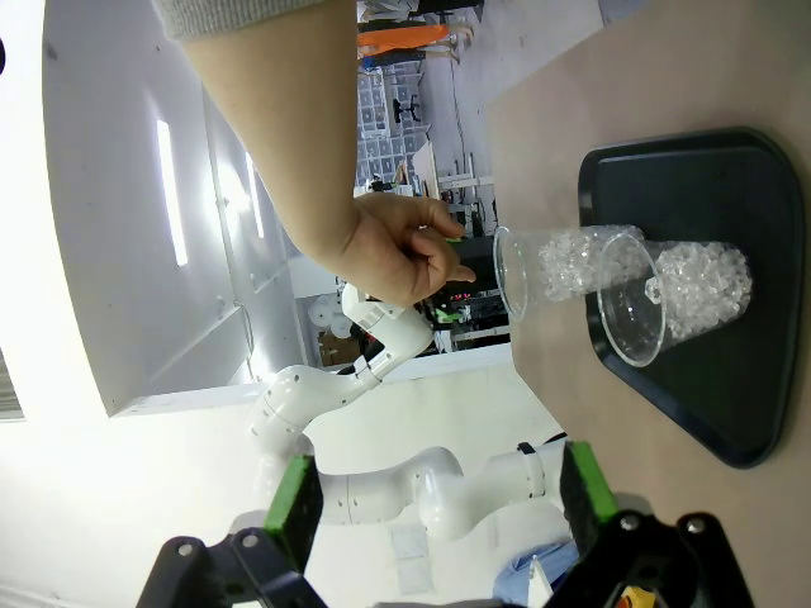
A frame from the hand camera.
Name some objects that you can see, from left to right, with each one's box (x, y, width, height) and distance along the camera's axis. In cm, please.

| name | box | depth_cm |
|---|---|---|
| blue cloth | [493, 542, 86, 63] | 213.1 |
| black tray | [579, 128, 226, 339] | 31.4 |
| clear plastic cup | [597, 234, 156, 133] | 25.6 |

